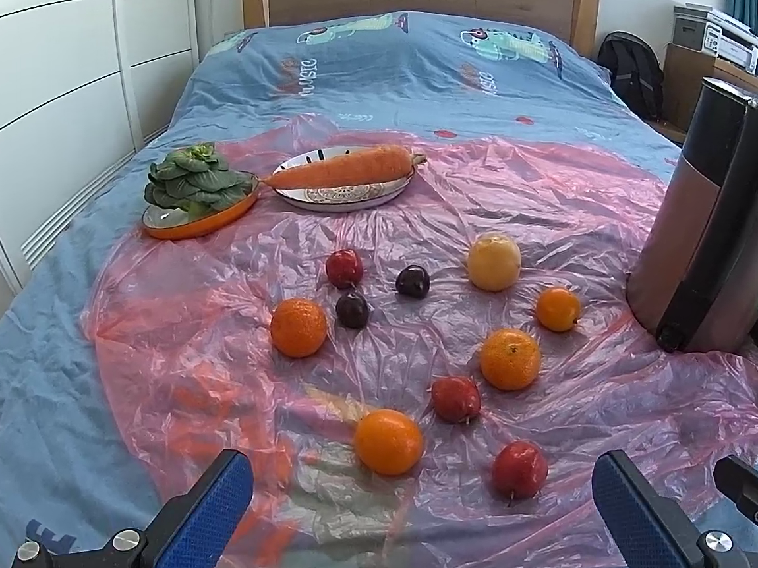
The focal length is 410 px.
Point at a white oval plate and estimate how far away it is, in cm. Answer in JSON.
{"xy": [337, 199], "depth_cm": 46.6}
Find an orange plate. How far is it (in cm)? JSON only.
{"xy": [209, 223], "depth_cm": 42.1}
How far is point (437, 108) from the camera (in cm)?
80.8
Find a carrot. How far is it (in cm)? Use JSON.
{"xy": [378, 164], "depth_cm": 47.7}
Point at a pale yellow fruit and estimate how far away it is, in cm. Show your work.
Position in the image: (495, 259)
Edge pixels: (493, 233), (493, 291)
Size in pixels = 291 - 233 = 58 px
Actual size ≈ 5.2 cm
Distance from the camera = focal length * actual size / size in pixels = 410 * 5.2 / 58 = 36.8 cm
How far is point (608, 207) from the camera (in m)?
0.43
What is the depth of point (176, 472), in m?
0.21
